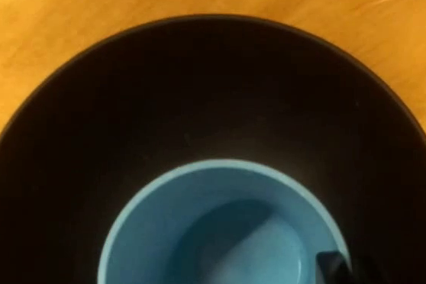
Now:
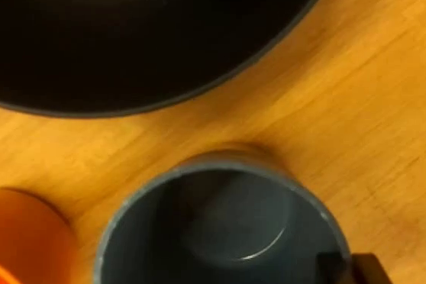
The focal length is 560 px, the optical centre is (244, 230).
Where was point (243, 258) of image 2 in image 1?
out of view
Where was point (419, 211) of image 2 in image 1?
out of view
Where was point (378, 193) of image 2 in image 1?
out of view
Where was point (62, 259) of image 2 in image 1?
out of view
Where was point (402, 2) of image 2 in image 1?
out of view
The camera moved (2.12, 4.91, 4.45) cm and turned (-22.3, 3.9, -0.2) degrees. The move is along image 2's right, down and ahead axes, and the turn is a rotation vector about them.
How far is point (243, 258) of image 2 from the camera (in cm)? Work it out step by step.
Match in image 1: out of view, so can't triangulate
Estimated depth ≈ 24.6 cm
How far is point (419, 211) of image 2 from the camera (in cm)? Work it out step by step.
Match in image 1: out of view, so can't triangulate
Estimated depth ≈ 25.0 cm
